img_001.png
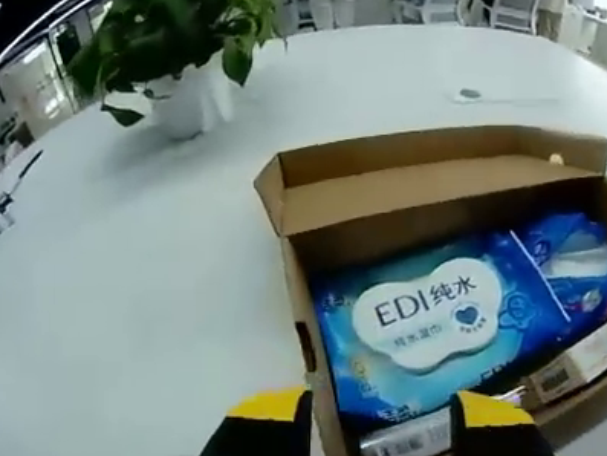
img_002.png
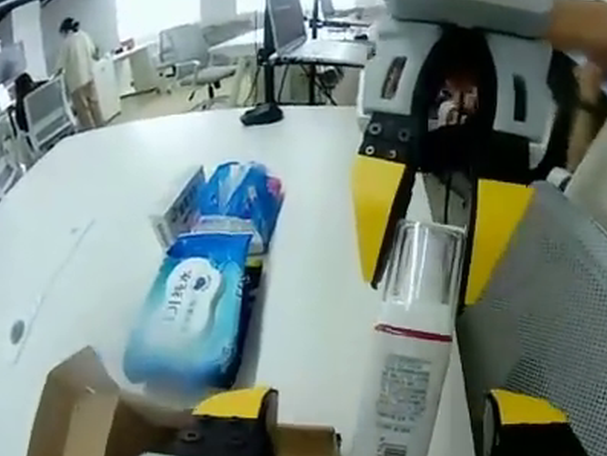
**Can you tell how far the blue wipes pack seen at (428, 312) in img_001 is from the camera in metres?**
The camera is 0.202m from the blue wipes pack seen at (428, 312) in img_001.

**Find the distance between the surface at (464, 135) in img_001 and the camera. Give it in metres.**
I'd estimate 0.335m.

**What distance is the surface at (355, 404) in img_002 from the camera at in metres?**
Roughly 0.246m from the viewpoint.

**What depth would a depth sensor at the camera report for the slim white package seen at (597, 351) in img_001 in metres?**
Depth: 0.128m.

